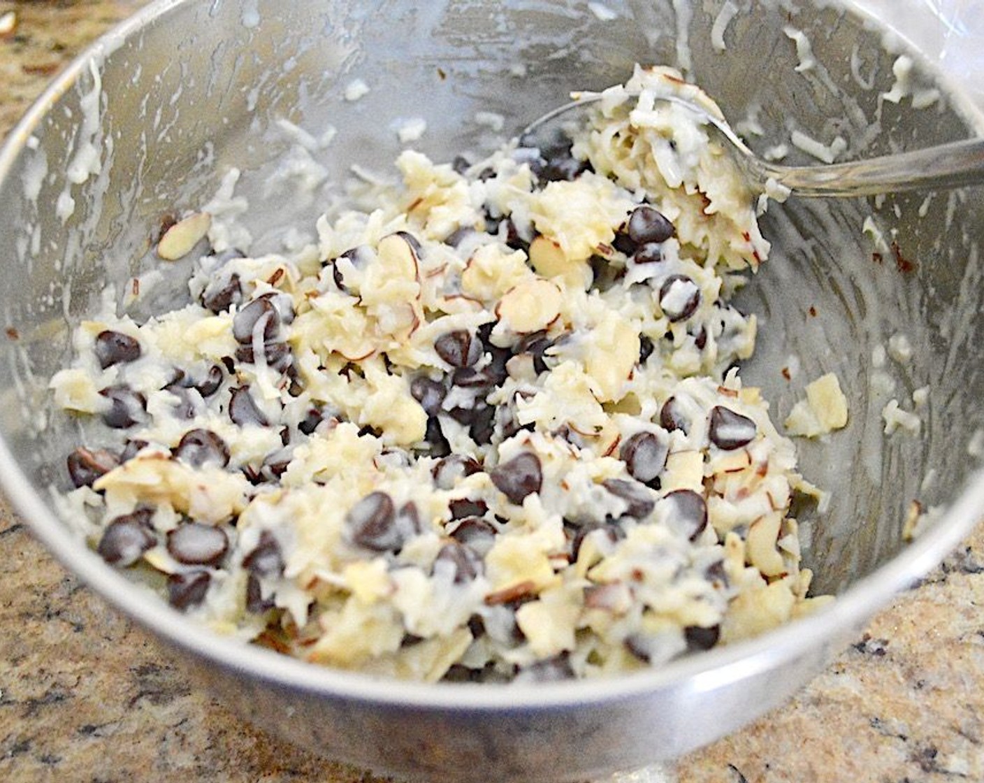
| distant one of the sliced almond at 612,358, the semi-sweet chocolate chip at 197,544 | sliced almond |
| the sliced almond at 612,358_width (centimeters) | 0.9 |
| depth reading for the dark chocolate chip at 375,523 (centimeters) | 24.5 |
